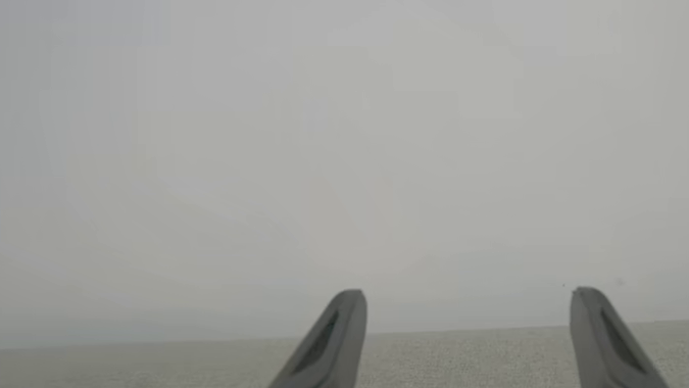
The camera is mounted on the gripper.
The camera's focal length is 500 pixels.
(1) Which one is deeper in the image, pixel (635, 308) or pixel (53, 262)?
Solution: Pixel (53, 262).
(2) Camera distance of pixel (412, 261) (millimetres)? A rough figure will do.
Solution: Approximately 576 mm.
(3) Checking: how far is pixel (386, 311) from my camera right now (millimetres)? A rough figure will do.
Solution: Approximately 607 mm.
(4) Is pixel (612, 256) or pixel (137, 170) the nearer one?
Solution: Pixel (612, 256).
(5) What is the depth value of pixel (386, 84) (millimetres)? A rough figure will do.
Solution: Approximately 513 mm.
